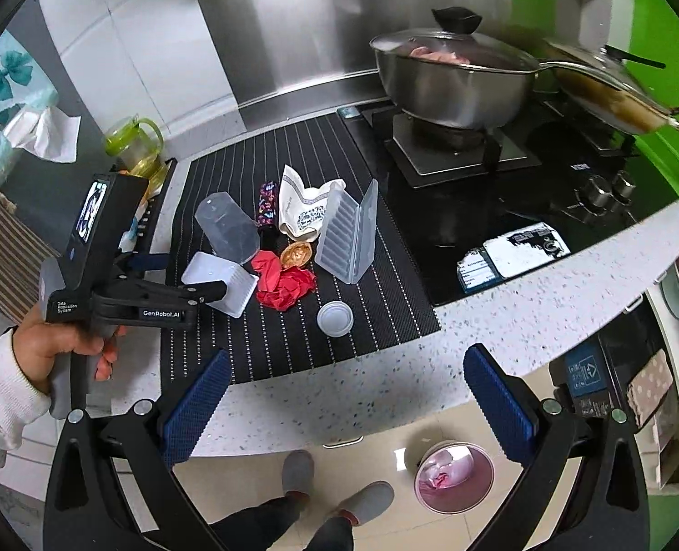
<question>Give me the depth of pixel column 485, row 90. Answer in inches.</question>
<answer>8.5 in</answer>
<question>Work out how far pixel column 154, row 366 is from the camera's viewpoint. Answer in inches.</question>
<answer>10.4 in</answer>
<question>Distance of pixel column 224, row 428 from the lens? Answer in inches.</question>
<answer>8.8 in</answer>
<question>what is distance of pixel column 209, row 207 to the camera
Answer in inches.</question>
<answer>10.7 in</answer>
